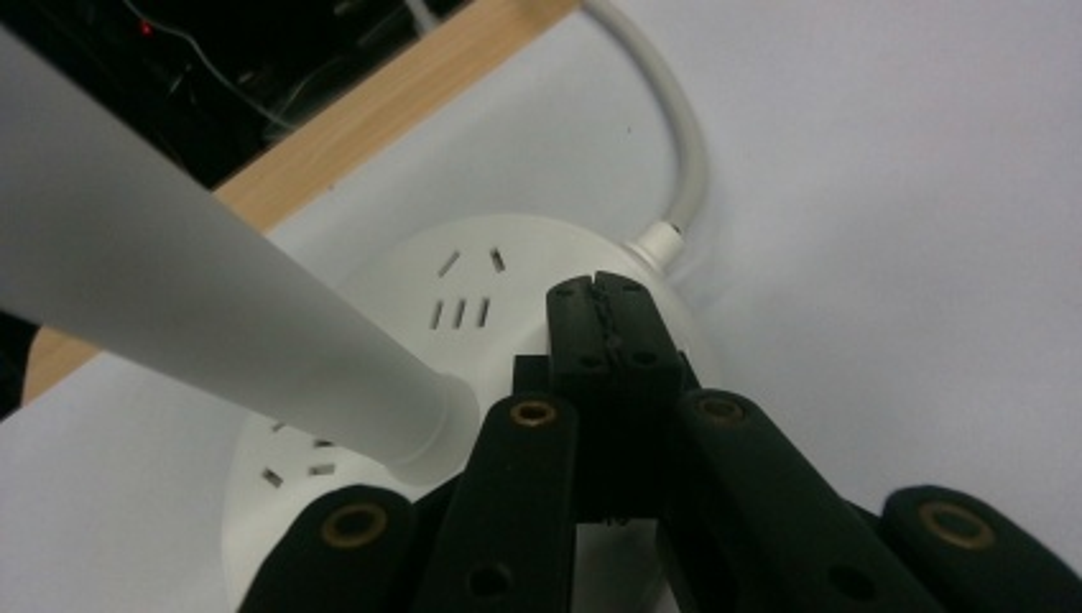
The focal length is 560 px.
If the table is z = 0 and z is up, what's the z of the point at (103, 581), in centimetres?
0.0 cm.
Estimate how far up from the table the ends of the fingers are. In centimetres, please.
3.4 cm.
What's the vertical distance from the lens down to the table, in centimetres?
13.2 cm.
